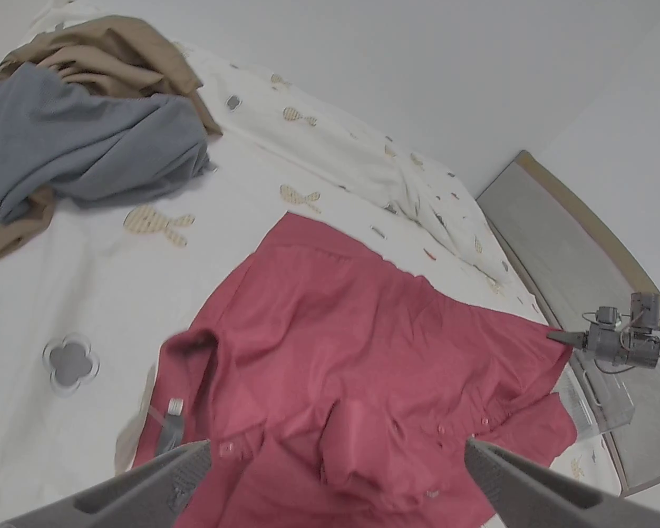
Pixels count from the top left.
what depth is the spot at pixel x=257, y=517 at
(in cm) About 12.7cm.
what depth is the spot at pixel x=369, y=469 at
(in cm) About 15.4cm.
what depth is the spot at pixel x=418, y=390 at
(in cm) About 29.3cm.
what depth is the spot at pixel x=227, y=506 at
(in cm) About 12.5cm.
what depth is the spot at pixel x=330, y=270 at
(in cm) About 29.9cm.
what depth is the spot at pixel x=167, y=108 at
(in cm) About 28.2cm.
